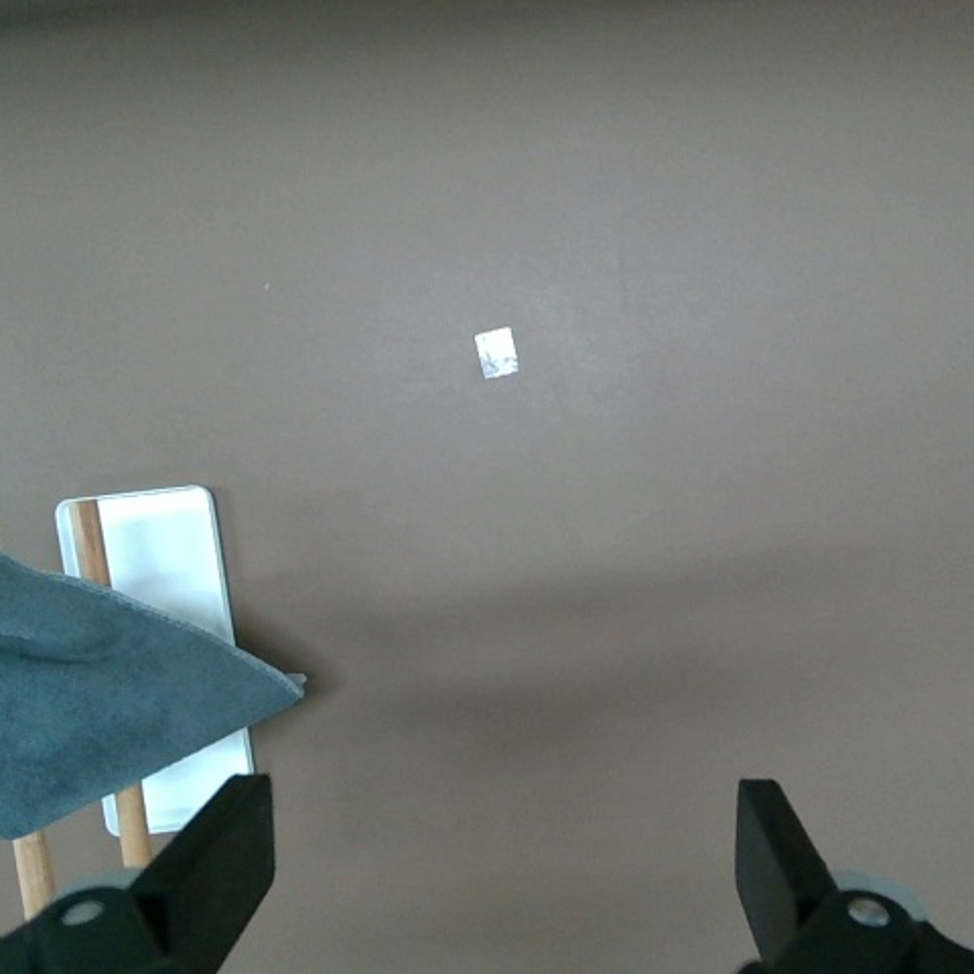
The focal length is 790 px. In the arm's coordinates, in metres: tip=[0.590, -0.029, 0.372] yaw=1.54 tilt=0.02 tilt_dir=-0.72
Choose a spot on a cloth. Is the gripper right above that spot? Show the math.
Cloth: pixel (76, 678)
Where the gripper would land: (550, 530)
Error right in the image ~ -0.254 m
Error up in the image ~ -0.057 m
Image right, in the arm's axes = (cos(yaw), sin(yaw)) = (cos(1.54), sin(1.54)) = (0.031, 1.000)
Image up, in the arm's axes = (-sin(yaw), cos(yaw)) = (-1.000, 0.031)
Move = error right * image right + error up * image up = -0.254 * (0.031, 1.000) + (-0.057) * (-1.000, 0.031) = (0.049, -0.256) m
Target = tip + move = (0.590, -0.029) + (0.049, -0.256) = (0.639, -0.285) m
Distance to move = sqrt(0.049**2 + (-0.256)**2) = 0.261 m
Lined up (within 0.02 m)? 0.261 >= 0.02, so no
